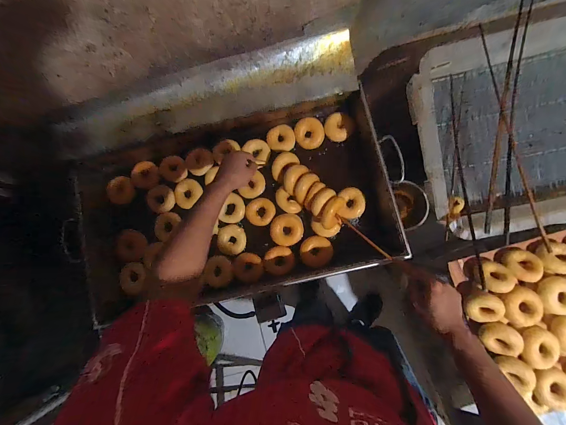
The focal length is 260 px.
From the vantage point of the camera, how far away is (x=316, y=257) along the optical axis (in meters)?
0.732

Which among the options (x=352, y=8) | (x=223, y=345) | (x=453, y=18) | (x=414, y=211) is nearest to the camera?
(x=352, y=8)

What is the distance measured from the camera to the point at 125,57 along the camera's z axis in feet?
1.839

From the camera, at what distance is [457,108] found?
0.731 m

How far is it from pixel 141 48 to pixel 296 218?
1.784ft

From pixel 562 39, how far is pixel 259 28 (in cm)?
78.1

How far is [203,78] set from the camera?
0.659m

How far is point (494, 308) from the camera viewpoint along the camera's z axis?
643 millimetres

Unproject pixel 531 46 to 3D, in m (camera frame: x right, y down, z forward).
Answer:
(0.673, -0.449, 0.696)

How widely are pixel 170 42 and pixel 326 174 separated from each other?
0.521m

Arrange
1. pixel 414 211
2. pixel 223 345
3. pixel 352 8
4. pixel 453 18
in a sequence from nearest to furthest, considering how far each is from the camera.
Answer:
pixel 352 8 < pixel 453 18 < pixel 414 211 < pixel 223 345

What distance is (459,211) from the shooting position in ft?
2.294

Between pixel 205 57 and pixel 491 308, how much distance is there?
3.087ft

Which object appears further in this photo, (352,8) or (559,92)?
(559,92)

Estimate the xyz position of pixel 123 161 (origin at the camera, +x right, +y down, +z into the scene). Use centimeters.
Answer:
(-51.8, -16.5, 83.6)

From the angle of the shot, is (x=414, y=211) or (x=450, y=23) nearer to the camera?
(x=450, y=23)

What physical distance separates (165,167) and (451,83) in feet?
2.876

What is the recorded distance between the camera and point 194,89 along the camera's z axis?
67.9 cm

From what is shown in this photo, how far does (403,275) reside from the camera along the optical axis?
1322 millimetres

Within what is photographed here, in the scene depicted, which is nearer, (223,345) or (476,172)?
(476,172)

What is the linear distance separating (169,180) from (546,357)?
1108 millimetres

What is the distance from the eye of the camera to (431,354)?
49.05 inches

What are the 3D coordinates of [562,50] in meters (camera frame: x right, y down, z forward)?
(0.732, -0.425, 0.674)
